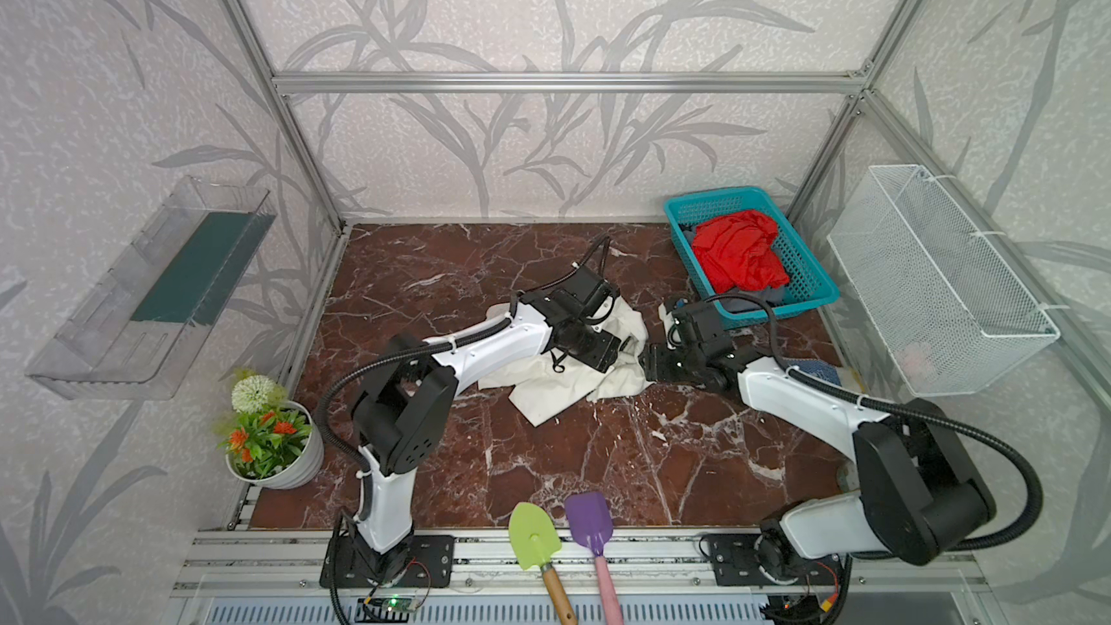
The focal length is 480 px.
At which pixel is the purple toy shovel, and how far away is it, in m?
(589, 514), 0.790 m
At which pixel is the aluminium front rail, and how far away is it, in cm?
(208, 562), 76.3 cm
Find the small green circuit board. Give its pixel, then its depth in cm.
(385, 609), 72.3 cm
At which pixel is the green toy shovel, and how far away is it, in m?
(534, 543), 0.763 m
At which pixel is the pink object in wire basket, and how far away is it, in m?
(912, 357), 0.757 m
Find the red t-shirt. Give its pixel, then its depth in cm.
(734, 252), 103.1 cm
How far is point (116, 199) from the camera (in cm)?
63.8
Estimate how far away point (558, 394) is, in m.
0.920
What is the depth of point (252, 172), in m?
0.946
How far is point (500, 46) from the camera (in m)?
0.940
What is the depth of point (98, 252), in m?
0.617
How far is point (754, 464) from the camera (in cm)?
85.3
